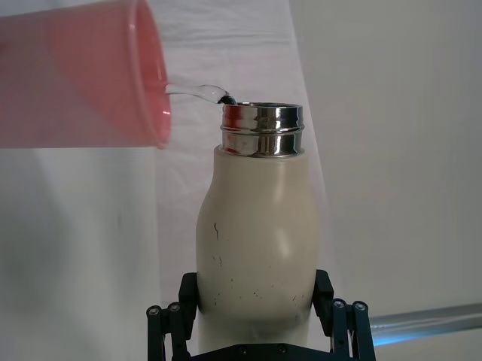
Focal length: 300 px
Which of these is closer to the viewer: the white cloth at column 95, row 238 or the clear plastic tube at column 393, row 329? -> The white cloth.
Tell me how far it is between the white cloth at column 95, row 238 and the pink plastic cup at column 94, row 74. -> approx 0.178 m
